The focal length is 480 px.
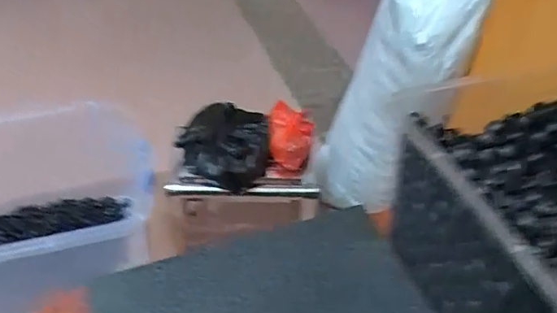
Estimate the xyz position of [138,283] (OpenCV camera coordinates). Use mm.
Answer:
(-112, 102, 384)

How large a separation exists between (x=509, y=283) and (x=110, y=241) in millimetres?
606

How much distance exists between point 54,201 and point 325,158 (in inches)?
26.92

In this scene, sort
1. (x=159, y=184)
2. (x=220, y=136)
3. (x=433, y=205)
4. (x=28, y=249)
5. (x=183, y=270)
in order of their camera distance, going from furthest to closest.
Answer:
(x=159, y=184) → (x=220, y=136) → (x=28, y=249) → (x=183, y=270) → (x=433, y=205)

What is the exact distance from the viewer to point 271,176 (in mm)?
974

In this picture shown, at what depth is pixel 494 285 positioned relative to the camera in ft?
0.99

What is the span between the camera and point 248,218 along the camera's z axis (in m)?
1.09

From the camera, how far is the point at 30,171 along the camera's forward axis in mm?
1112

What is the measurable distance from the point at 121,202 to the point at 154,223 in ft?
0.33

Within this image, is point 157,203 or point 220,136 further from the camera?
point 157,203

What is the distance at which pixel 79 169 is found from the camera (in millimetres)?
1096

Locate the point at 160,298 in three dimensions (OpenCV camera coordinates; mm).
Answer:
(-93, 112, 377)

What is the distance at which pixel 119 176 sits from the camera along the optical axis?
1.08 meters

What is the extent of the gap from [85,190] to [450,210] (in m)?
0.95

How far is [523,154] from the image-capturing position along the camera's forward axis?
1.325ft

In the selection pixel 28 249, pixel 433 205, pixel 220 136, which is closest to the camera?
pixel 433 205

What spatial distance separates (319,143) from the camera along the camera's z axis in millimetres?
1309

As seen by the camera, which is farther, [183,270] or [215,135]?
[215,135]

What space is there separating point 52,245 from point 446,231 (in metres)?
0.61

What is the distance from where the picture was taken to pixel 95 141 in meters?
1.07

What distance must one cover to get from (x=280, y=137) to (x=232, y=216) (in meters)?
0.25

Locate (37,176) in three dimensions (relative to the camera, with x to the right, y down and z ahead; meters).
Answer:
(-0.557, 0.047, 1.109)

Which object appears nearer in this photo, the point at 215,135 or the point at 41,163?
the point at 215,135
